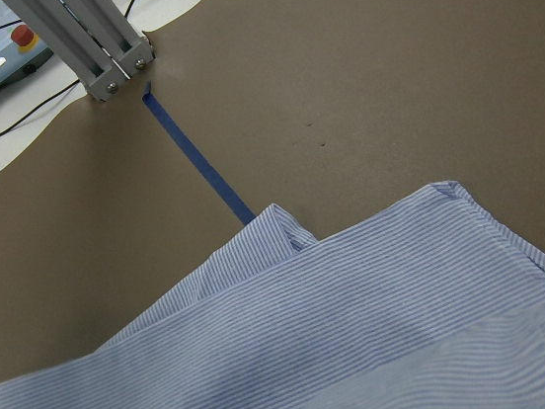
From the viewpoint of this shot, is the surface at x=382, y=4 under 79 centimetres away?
Yes

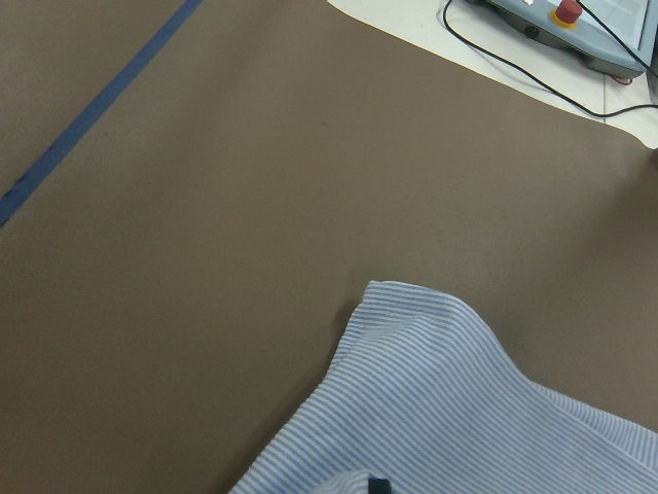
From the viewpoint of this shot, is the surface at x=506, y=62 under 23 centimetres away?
No

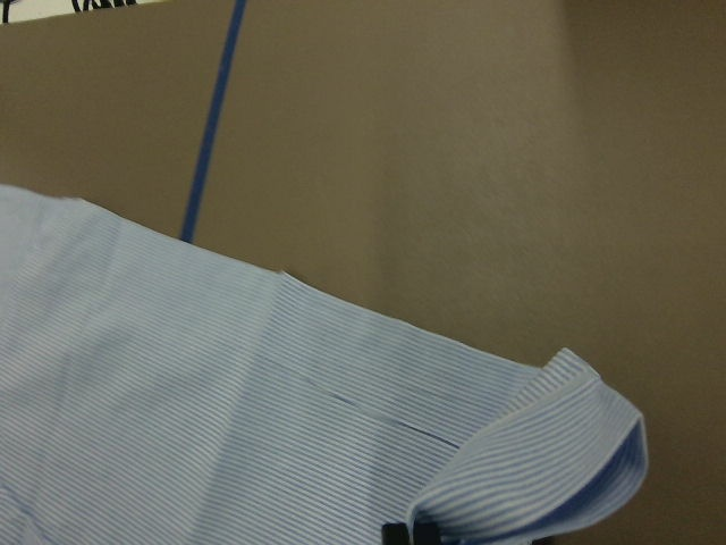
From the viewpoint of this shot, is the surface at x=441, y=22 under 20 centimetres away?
No

